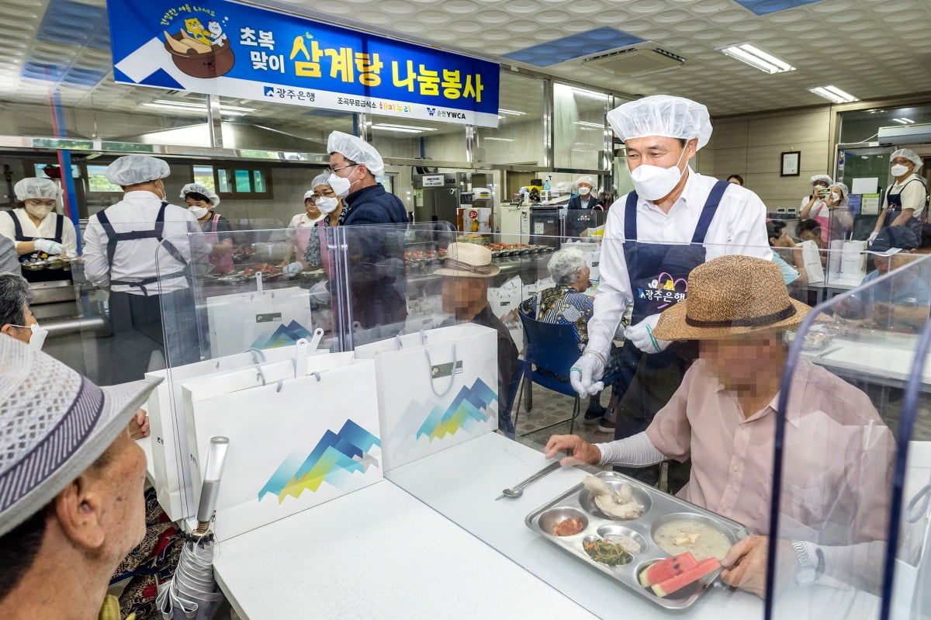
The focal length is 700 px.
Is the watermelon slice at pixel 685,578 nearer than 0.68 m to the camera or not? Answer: no
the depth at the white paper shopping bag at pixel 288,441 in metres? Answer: It's 1.45 m away.
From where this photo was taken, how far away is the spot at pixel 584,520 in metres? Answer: I'd estimate 1.34 m.
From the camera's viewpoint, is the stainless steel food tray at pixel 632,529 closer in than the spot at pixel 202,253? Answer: yes
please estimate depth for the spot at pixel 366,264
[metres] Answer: 1.97 m from the camera.
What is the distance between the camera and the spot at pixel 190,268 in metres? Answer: It's roughly 1.79 m from the lens.
